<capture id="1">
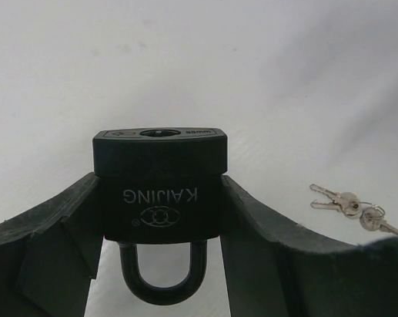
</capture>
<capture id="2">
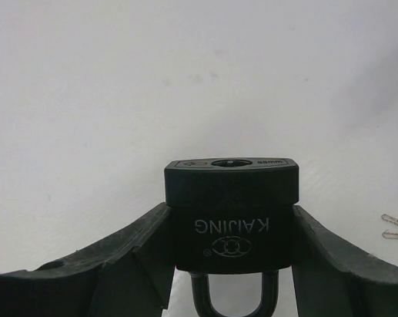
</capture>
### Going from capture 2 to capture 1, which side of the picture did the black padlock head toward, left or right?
left

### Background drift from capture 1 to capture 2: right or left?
right

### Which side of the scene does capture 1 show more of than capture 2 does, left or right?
right

